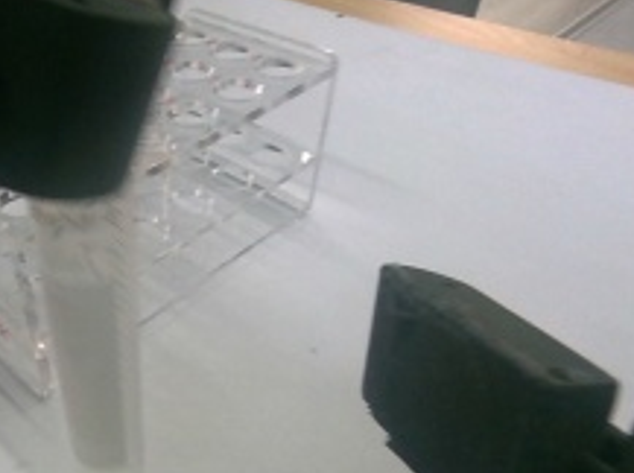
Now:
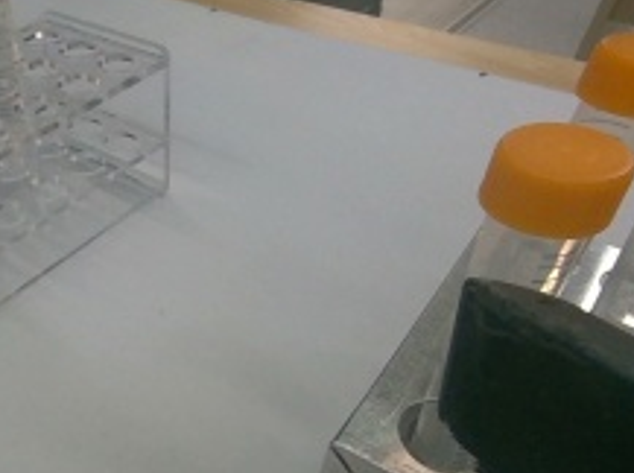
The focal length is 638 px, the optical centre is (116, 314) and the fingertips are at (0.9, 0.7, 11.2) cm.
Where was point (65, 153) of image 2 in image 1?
[205, 166]
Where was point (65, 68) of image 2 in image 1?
[219, 72]
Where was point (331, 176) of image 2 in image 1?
[494, 205]
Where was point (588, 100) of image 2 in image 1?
out of view
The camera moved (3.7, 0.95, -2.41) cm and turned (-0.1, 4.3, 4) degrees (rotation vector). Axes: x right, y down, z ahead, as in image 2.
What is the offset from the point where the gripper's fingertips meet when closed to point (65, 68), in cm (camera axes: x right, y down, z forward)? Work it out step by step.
In image 1: (219, 72)
Lens distortion: small
Corrected for the turn = (219, 72) rotated by (0.1, -4.3, -4) degrees = (153, 68)
Parallax in x = 153 - 65 = 88 px
Pixels from centre = 153 - 116 = 37 px
Depth = (focal length × move right - pixels from centre × move ahead) / parallax = (638 × 3.7 - 37 × (-2.41)) / 88 = (2360.6 - (-89.17)) / 88 = 2449.77 / 88 = 27.8 cm
Right of the camera = (x - centre x) × depth / focal length = (65 - 116) × 27.8 / 638 = -2.2 cm
Down from the camera = (y - centre y) × depth / focal length = (68 - 314) × 27.8 / 638 = -10.7 cm
From the fingertips = (right, down, depth) - fingertips = (-2.2, -10.7, 27.8) - (0.9, 0.7, 11.2) = (-3.1, -11.4, 16.6) cm
Would the fingertips close on that exact spot? no
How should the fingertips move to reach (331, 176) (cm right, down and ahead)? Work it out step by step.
In image 1: (494, 205)
Lens distortion: small
Corrected for the turn = (494, 205) rotated by (0.1, -4.3, -4) degrees = (424, 185)
Parallax in x = 424 - 331 = 93 px
Pixels from centre = 424 - 116 = 308 px
Depth = (focal length × move right - pixels from centre × move ahead) / parallax = (638 × 3.7 - 308 × (-2.41)) / 93 = (2360.6 - (-742.28)) / 93 = 3102.88 / 93 = 33.4 cm
Right of the camera = (x - centre x) × depth / focal length = (331 - 116) × 33.4 / 638 = 11.3 cm
Down from the camera = (y - centre y) × depth / focal length = (176 - 314) × 33.4 / 638 = -7.2 cm
From the fingertips = (right, down, depth) - fingertips = (11.3, -7.2, 33.4) - (0.9, 0.7, 11.2) = (10.4, -7.9, 22.2) cm
Would the fingertips close on that exact spot? no
